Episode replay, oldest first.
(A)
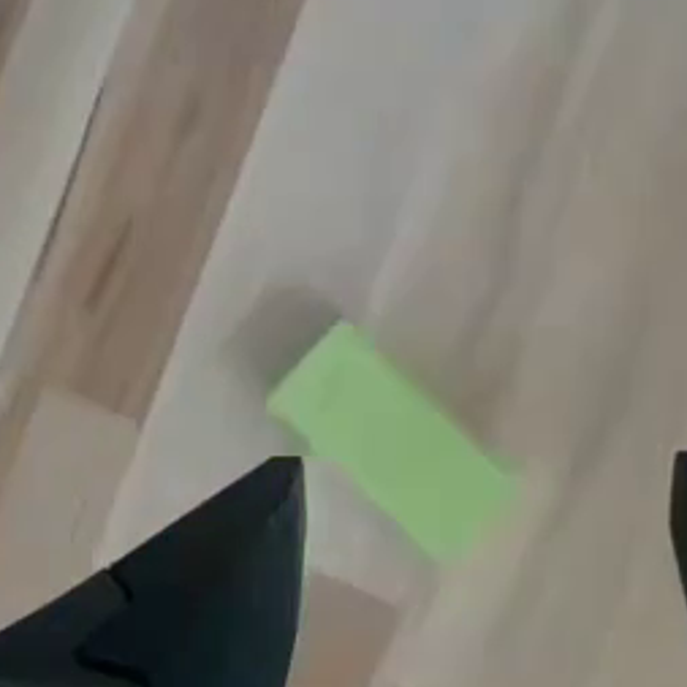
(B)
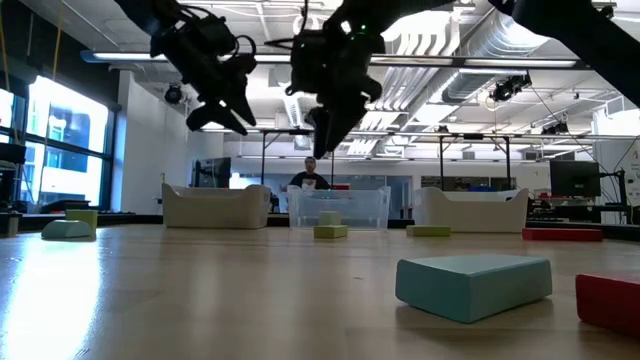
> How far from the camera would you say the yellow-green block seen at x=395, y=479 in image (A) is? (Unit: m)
0.221
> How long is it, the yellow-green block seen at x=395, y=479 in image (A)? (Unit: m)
0.063
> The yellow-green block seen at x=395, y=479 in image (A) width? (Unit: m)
0.028
